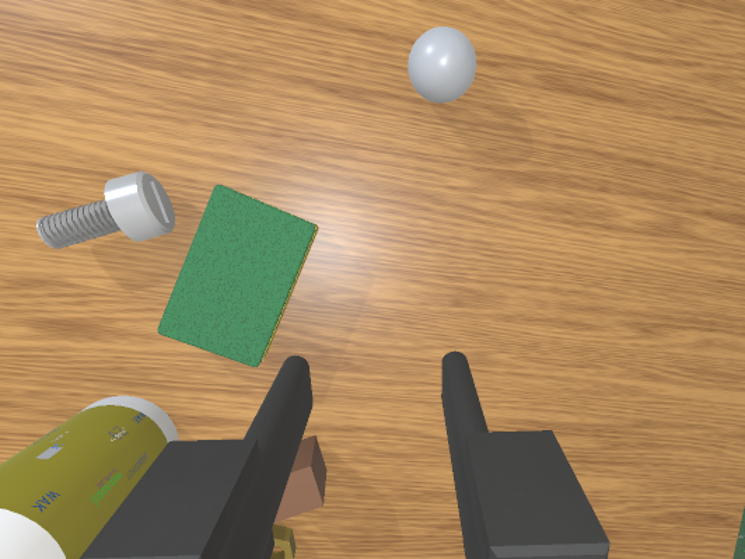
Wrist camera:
axial distance tip to the sponge at (237, 276) - 4.8 in
distance from fingertips to the bolt - 7.4 in
end effector tip to the block at (304, 481) distance - 6.5 in
jaw alignment to the nut - 2.9 in left and 8.0 in down
tool-frame planar fingertip move to the bottle - 5.6 in left and 3.0 in down
the ball z distance from camera - 9.4 in
